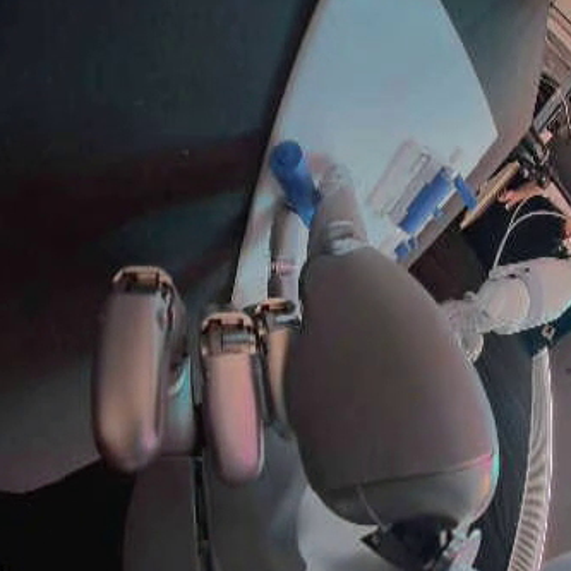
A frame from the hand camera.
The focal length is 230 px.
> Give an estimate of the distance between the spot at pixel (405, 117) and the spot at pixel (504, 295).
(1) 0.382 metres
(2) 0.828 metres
1
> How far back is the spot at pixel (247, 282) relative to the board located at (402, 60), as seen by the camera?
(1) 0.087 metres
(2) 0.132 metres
1
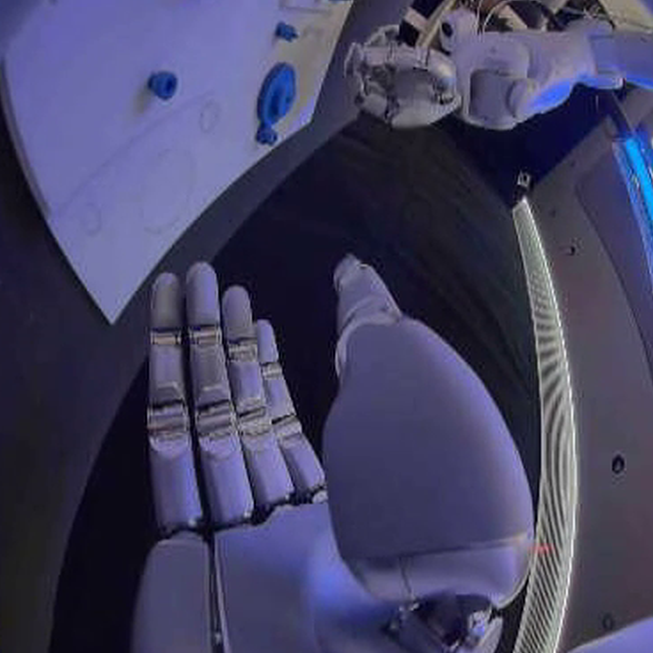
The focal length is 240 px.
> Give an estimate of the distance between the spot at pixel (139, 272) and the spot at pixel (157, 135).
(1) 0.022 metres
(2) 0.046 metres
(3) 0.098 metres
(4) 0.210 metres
3
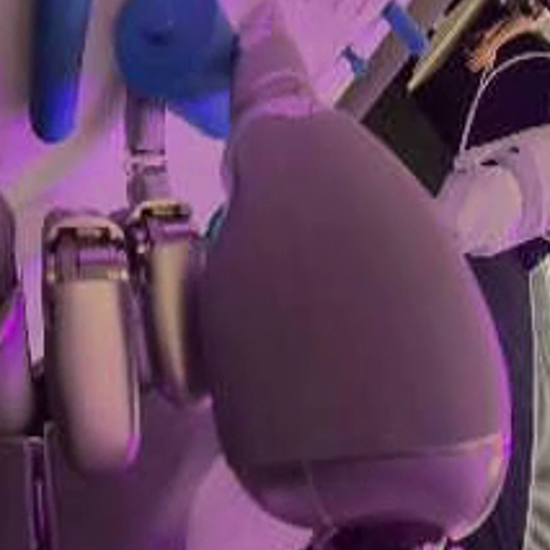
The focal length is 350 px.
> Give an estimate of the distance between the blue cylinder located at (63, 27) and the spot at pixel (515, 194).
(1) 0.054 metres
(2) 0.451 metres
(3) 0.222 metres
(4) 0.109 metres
2
